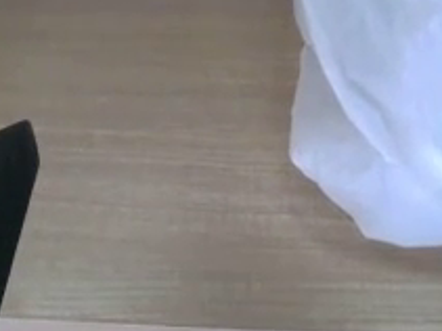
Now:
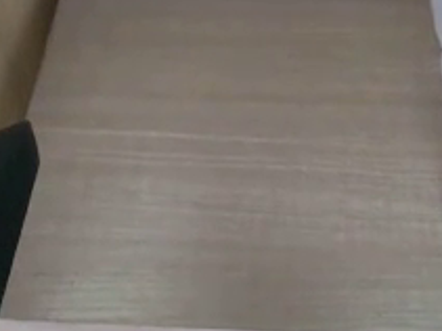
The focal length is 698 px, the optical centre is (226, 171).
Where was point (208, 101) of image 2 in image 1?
[64, 94]
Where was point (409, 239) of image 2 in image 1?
[243, 231]
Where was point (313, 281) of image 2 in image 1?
[141, 272]
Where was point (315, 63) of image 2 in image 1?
[176, 57]
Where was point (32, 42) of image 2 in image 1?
out of view
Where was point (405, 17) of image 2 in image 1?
[273, 11]
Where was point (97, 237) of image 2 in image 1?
out of view
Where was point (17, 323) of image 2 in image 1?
out of view
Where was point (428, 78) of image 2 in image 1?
[286, 71]
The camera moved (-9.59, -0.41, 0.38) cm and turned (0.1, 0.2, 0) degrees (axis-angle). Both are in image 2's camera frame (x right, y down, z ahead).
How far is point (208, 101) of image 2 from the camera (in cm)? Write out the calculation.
In image 1: (64, 94)
Lens distortion: small
Without the rotation = (64, 94) rotated by (-0.1, -0.2, 0) degrees = (61, 95)
Shift in x = 61 - 208 = -147 px
Pixels from centre = 61 - 226 = -165 px
Depth = (focal length * move right - pixels from centre * move ahead) / shift = (698 * (-9.59) - (-165) * 0.38) / (-147) = (-6693.82 - (-62.7)) / (-147) = -6631.12 / (-147) = 45.1 cm
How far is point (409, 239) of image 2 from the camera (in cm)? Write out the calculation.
In image 1: (243, 231)
Lens distortion: small
Without the rotation = (243, 231) rotated by (-0.1, -0.2, 0) degrees = (241, 232)
Shift in x = 241 - 409 = -168 px
Pixels from centre = 241 - 226 = 15 px
Depth = (focal length * move right - pixels from centre * move ahead) / shift = (698 * (-9.59) - 15 * 0.38) / (-168) = (-6693.82 - 5.7) / (-168) = -6699.52 / (-168) = 39.9 cm
